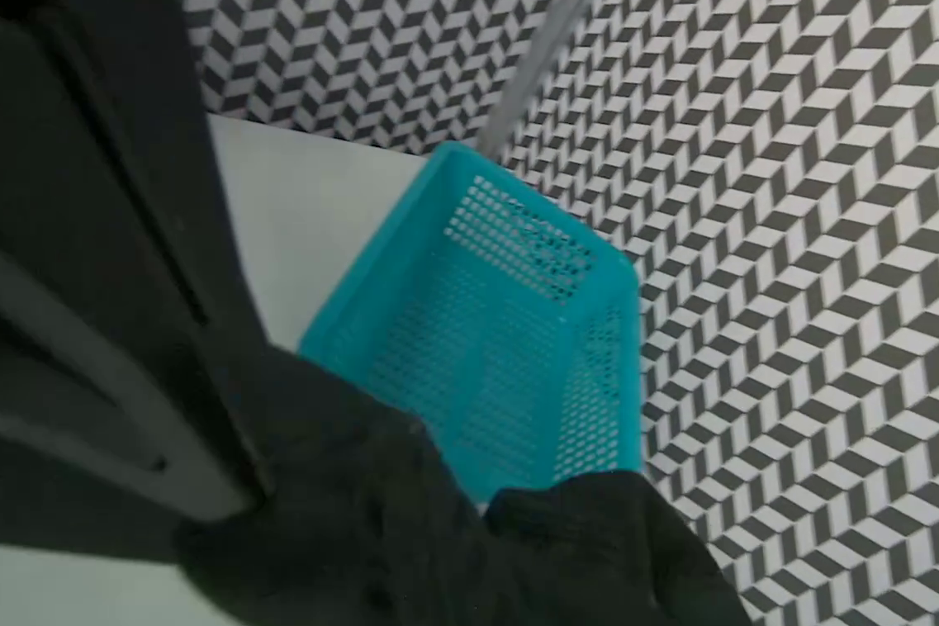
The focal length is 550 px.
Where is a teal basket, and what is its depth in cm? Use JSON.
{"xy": [477, 319], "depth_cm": 59.8}
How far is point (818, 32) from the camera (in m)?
0.498
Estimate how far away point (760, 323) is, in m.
0.521
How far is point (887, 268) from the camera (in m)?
0.449
